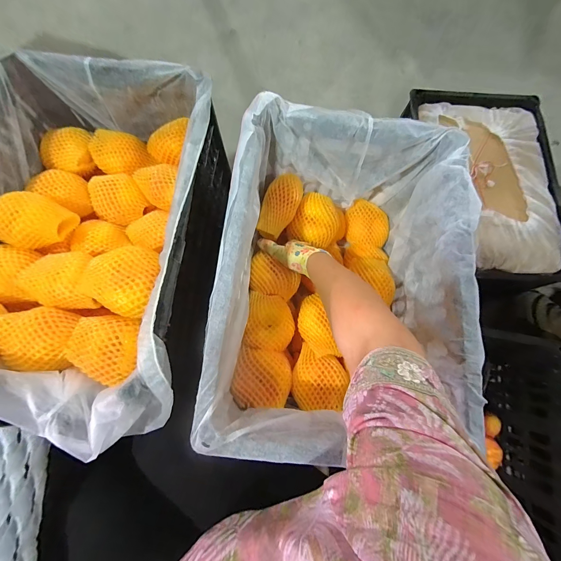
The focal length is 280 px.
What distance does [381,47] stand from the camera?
1.13m

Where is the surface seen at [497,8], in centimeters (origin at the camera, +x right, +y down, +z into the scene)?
(96.2, -120.7, 124.9)

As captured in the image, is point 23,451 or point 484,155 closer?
point 23,451

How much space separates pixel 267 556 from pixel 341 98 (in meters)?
1.25

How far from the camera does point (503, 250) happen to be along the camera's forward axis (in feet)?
2.03

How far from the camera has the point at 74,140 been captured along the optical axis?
19.55 inches

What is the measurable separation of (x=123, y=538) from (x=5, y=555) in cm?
13.2

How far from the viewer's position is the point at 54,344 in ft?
1.18

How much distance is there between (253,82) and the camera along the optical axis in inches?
43.33

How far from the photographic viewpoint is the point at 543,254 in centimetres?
61.9

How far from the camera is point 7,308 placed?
1.332ft

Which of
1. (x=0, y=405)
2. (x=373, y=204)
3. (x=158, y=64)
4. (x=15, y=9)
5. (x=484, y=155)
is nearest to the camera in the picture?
(x=0, y=405)

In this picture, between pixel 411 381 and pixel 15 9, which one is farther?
pixel 15 9

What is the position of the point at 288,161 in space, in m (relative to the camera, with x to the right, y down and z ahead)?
(0.015, -0.214, 0.507)

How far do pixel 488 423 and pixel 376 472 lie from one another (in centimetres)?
68.5

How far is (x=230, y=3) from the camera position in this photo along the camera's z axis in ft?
4.01

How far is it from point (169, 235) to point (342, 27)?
4.394ft

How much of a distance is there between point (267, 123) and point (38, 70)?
40.1 cm

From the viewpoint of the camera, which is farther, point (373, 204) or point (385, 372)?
point (373, 204)

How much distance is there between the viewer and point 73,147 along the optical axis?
0.49 metres

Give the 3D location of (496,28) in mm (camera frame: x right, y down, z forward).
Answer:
(929, -1083, 1212)

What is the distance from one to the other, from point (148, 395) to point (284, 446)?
6.47 inches

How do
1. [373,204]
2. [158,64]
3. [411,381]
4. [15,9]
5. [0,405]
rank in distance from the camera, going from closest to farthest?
[411,381] → [0,405] → [158,64] → [373,204] → [15,9]
